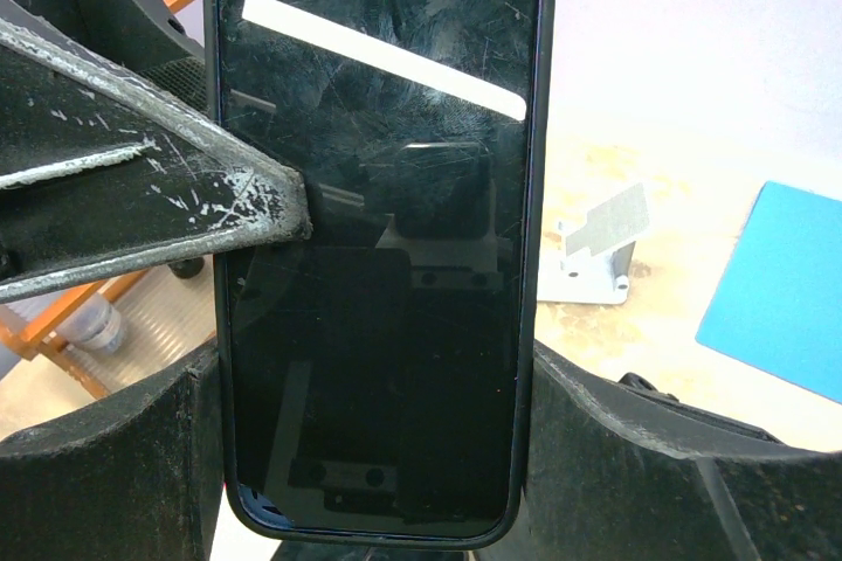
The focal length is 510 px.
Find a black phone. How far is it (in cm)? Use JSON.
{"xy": [385, 92], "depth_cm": 10.2}
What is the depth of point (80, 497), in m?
0.072
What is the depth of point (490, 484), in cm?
12.1
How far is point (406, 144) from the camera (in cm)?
10.5
